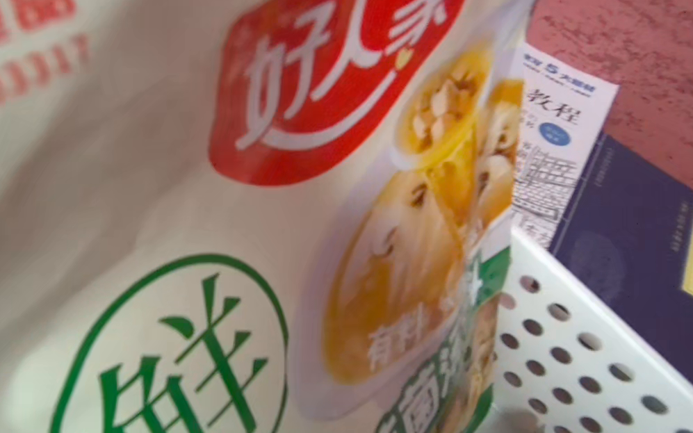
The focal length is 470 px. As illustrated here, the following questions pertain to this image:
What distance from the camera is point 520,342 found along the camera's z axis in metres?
0.254

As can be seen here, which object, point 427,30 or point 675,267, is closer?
point 427,30

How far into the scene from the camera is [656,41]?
0.413 metres

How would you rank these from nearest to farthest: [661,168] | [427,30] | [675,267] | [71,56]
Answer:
[71,56] < [427,30] < [675,267] < [661,168]

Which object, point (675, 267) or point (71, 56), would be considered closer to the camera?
point (71, 56)

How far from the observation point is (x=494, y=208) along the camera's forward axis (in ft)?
0.513

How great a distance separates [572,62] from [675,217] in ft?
0.457

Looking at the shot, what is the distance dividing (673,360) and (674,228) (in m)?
0.109

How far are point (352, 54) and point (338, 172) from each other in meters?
0.019

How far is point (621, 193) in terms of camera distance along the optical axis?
390mm

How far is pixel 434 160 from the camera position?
0.111 meters

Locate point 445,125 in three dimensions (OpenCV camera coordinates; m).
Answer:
(0.020, -0.019, 0.110)

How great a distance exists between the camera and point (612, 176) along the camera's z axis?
0.398m

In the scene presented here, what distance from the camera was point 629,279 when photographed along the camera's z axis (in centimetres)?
34.3

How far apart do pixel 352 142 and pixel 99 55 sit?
48mm

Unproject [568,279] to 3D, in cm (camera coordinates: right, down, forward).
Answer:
(9.1, 2.5, 22.7)

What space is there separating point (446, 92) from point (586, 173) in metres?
0.325

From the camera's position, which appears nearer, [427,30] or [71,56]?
[71,56]

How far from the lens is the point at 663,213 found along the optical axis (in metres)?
0.393

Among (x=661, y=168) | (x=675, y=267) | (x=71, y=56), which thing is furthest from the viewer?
(x=661, y=168)

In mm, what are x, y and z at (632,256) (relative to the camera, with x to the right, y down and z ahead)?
(181, 24, 356)

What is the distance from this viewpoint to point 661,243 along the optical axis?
1.224ft

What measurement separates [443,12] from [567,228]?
0.958 feet
